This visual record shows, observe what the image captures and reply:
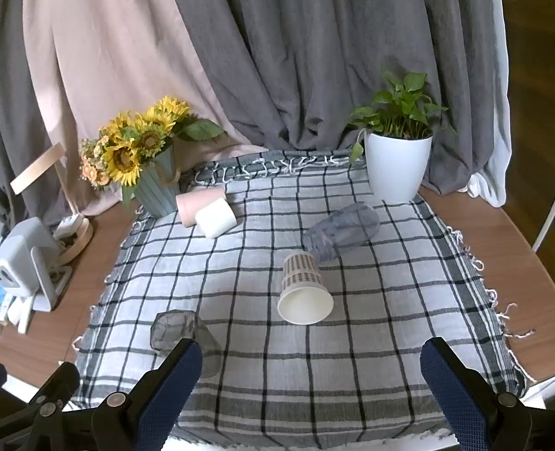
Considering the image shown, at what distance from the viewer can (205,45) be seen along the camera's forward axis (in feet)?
1.767

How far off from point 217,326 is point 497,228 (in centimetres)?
57.9

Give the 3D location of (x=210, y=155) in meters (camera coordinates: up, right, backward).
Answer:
(0.195, -0.186, -0.744)

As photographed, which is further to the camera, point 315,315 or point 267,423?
point 315,315

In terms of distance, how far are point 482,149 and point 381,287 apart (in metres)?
0.392

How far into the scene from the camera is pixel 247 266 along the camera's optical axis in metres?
0.484

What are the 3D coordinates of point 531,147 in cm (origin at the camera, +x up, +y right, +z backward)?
(18.0, 49.0, -36.9)

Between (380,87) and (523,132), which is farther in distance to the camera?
(380,87)

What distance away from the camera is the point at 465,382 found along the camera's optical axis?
6.2cm

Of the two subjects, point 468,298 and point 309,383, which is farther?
point 468,298

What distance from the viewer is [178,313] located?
31.7 cm

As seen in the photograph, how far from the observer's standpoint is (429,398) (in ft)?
0.822

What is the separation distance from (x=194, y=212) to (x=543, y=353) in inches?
27.13

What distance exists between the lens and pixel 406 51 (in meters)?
0.448

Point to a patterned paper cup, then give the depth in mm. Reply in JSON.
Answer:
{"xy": [305, 289], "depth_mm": 342}

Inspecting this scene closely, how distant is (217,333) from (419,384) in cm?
28.9

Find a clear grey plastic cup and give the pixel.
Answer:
(342,228)

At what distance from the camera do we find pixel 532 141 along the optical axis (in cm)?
36.2

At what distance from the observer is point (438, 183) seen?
0.565 metres
